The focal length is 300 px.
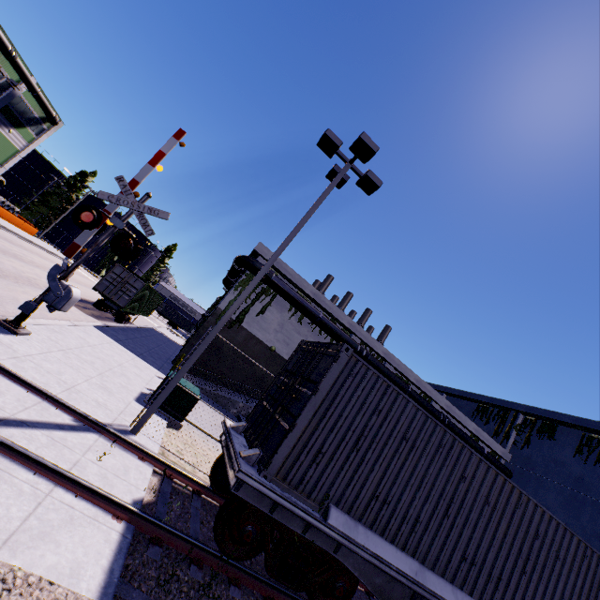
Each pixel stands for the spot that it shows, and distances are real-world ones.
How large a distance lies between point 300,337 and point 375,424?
60.4 ft

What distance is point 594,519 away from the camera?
21.9m

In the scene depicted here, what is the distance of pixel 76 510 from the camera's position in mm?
3953

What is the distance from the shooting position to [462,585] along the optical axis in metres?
5.97

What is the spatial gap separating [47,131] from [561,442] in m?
70.6

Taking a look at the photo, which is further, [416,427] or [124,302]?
[124,302]

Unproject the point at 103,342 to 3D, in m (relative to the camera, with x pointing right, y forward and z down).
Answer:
(-8.58, 13.10, 1.86)

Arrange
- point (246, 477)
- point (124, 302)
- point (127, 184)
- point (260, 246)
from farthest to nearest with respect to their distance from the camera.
point (260, 246) > point (124, 302) > point (127, 184) > point (246, 477)

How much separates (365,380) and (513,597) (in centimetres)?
580

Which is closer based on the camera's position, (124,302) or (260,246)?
(124,302)

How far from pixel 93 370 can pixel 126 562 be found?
22.0 feet

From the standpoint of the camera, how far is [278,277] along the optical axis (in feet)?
78.6

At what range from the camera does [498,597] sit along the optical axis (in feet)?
20.5

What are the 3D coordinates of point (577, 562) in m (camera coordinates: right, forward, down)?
(6.54, 7.05, 6.18)

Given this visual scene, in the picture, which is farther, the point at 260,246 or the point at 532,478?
the point at 532,478

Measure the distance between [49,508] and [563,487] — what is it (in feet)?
113

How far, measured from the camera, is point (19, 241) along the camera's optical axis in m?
27.9

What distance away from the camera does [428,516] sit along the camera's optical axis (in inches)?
233

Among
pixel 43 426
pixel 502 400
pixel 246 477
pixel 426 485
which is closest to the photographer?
pixel 246 477

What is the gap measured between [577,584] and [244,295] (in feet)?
34.4

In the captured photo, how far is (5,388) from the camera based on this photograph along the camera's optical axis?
17.5ft

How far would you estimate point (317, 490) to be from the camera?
5.21 m

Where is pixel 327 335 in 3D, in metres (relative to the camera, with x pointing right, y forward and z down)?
(2.29, 24.81, 2.91)
